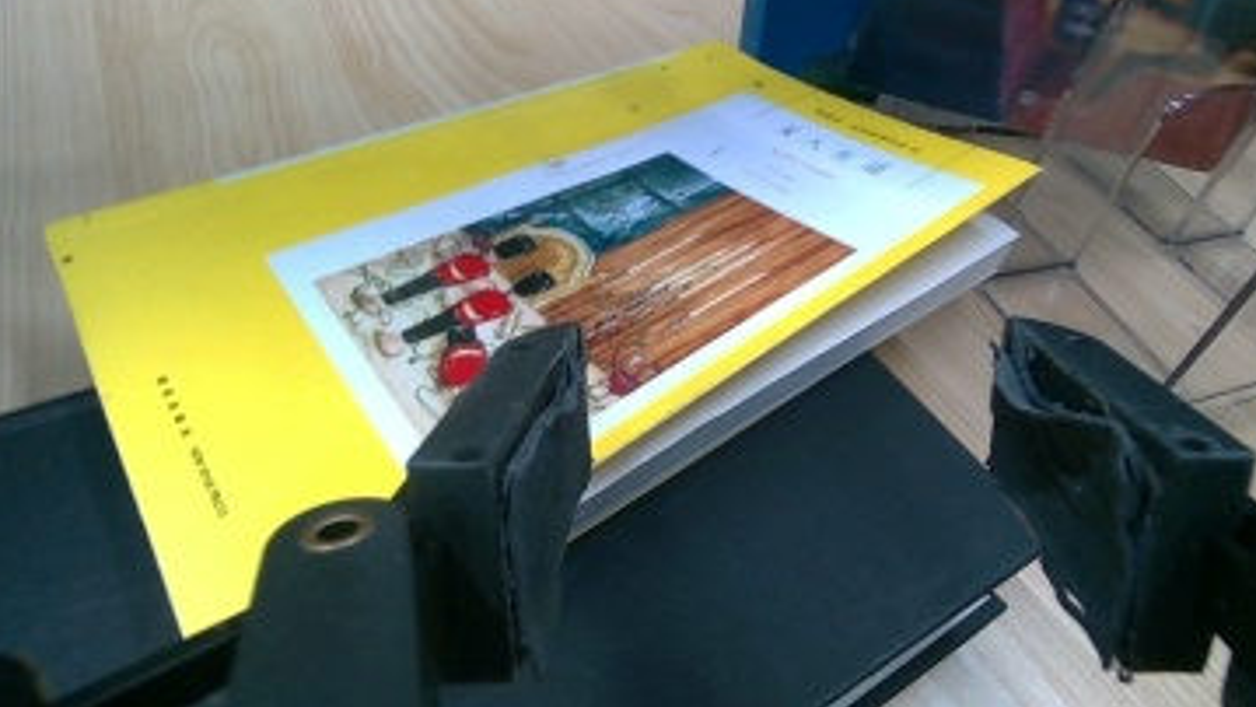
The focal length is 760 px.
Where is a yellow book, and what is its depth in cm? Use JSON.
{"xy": [673, 204], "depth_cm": 21.5}
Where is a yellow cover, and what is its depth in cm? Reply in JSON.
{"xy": [250, 435], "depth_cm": 15.0}
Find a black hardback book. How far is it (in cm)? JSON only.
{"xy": [795, 572], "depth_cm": 16.1}
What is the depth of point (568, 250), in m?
0.20
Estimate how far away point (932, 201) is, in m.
0.21
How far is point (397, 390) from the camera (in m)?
0.16
